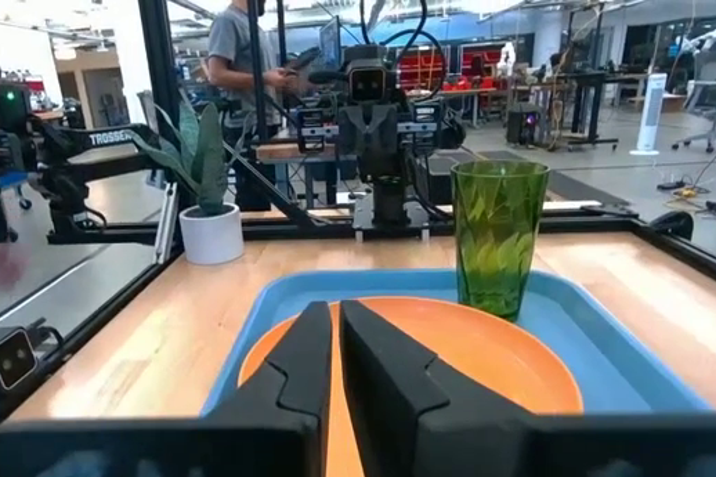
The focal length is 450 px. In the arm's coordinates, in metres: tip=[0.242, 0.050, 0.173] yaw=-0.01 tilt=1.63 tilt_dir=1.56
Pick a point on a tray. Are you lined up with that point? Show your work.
Tray: pixel (626, 382)
Going straight down, the gripper lands: below the image
Offset right in the image ~ 0.247 m
Offset up in the image ~ 0.216 m
Image right, in the arm's axes = (cos(yaw), sin(yaw)) = (cos(-0.01), sin(-0.01)) = (1.000, -0.010)
Image up, in the arm's axes = (-sin(yaw), cos(yaw)) = (0.010, 1.000)
Move = offset right * image right + offset up * image up = 0.247 * (1.000, -0.010) + 0.216 * (0.010, 1.000) = (0.249, 0.214) m
New position = tip + move = (0.242, 0.050) + (0.249, 0.214) = (0.491, 0.264) m
Distance to move = sqrt(0.249**2 + 0.214**2) = 0.328 m
Lined up (within 0.02 m)? 0.328 >= 0.02, so no
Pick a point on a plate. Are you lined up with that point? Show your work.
Plate: pixel (498, 354)
Going straight down, the gripper lands: below the image
Offset right in the image ~ 0.154 m
Offset up in the image ~ 0.247 m
Image right, in the arm's axes = (cos(yaw), sin(yaw)) = (cos(-0.01), sin(-0.01)) = (1.000, -0.010)
Image up, in the arm's axes = (-sin(yaw), cos(yaw)) = (0.010, 1.000)
Move = offset right * image right + offset up * image up = 0.154 * (1.000, -0.010) + 0.247 * (0.010, 1.000) = (0.156, 0.245) m
New position = tip + move = (0.242, 0.050) + (0.156, 0.245) = (0.398, 0.295) m
Distance to move = sqrt(0.156**2 + 0.245**2) = 0.290 m
Lined up (within 0.02 m)? 0.290 >= 0.02, so no
